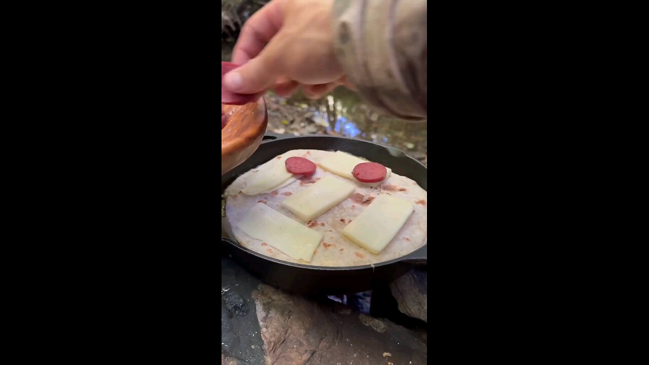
Seen from the camera, which is farther off, the spot at (x=396, y=19) or the wooden bowl @ (x=242, y=132)?
[A] the wooden bowl @ (x=242, y=132)
[B] the spot at (x=396, y=19)
=> [A]
is the spot at (x=341, y=257) closer than 90 cm to the camera
[A] No
[B] Yes
=> [B]
Not the pixel distance, the real one: how far is the cast iron skillet @ (x=324, y=274) from the spot at (x=402, y=37)?
[A] 126.2 cm
[B] 276.8 cm
[C] 57.5 cm
[D] 26.2 cm
=> [D]
Give me the range from the camera to the cast iron skillet @ (x=324, y=274).
[A] 73.4 cm
[B] 36.3 cm
[C] 51.6 cm
=> [C]
